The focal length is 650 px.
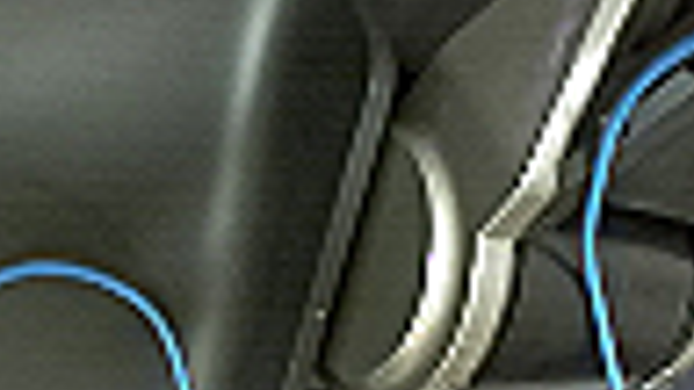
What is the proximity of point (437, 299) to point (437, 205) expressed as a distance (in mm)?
32

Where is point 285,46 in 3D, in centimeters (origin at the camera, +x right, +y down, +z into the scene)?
(-2.3, -5.7, 26.0)

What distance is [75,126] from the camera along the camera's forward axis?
9.16 inches

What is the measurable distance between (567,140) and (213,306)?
150 millimetres

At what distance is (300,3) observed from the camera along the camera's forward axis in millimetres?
261

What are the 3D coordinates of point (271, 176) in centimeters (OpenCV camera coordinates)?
(-2.9, -0.7, 26.0)

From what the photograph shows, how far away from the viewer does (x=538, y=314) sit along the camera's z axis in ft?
0.74

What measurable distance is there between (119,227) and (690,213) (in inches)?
8.37

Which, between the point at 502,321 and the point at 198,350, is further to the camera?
the point at 198,350

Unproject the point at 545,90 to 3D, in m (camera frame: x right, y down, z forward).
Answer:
(0.064, -0.033, 0.204)

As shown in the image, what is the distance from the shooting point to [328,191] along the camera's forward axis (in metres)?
0.25

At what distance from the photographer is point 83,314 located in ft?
0.78

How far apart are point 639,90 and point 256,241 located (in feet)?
0.50

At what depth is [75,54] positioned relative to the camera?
23.1 cm

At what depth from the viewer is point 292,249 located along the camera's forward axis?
0.26 m

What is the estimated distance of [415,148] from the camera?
23.5cm

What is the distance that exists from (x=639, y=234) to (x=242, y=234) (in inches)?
6.41

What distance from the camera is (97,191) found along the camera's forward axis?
238mm

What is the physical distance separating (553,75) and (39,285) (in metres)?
0.18
